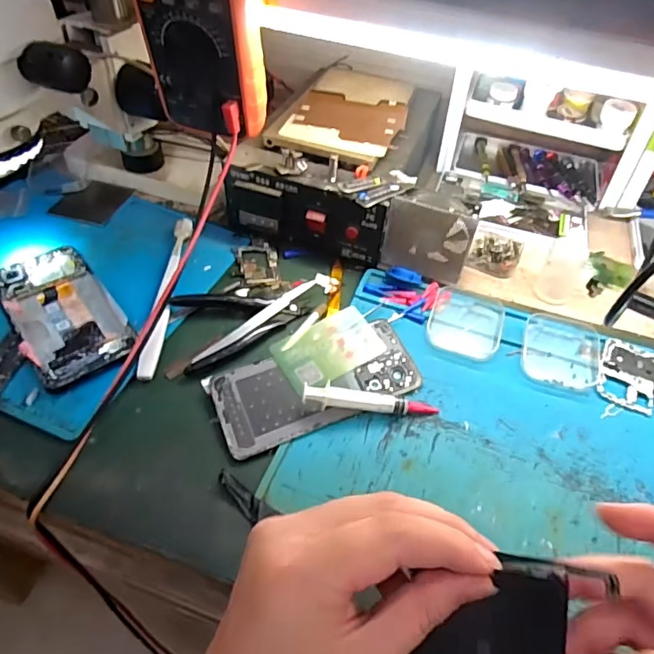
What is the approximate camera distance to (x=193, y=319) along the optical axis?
1.508ft

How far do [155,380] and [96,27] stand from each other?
1.027 ft

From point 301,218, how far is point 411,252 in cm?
11.2

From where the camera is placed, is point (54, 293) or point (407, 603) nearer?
point (407, 603)

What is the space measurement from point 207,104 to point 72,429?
0.261 metres

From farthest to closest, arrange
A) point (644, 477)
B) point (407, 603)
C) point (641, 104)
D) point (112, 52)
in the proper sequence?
point (641, 104)
point (112, 52)
point (644, 477)
point (407, 603)

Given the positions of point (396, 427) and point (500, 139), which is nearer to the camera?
point (396, 427)

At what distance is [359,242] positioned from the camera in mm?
483

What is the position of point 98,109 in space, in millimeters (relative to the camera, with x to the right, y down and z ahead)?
(-205, -197, 453)

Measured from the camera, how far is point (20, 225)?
519mm

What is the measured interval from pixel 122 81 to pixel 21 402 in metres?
0.285

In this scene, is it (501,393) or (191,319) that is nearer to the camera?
(501,393)

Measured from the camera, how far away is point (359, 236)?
477 mm

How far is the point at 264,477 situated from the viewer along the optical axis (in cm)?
36.8

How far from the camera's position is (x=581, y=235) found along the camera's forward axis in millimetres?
442

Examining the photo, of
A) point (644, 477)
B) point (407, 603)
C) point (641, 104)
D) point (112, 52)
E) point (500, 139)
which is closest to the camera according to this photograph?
point (407, 603)

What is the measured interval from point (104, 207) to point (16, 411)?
245 mm

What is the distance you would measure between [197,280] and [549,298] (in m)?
0.340

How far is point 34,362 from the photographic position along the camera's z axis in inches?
15.95

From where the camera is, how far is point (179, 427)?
388mm

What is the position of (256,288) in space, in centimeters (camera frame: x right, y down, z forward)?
(-6.5, -3.8, 48.2)

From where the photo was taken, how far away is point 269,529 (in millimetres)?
215

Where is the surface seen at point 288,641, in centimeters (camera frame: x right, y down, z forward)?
(-1.3, 11.1, 19.8)
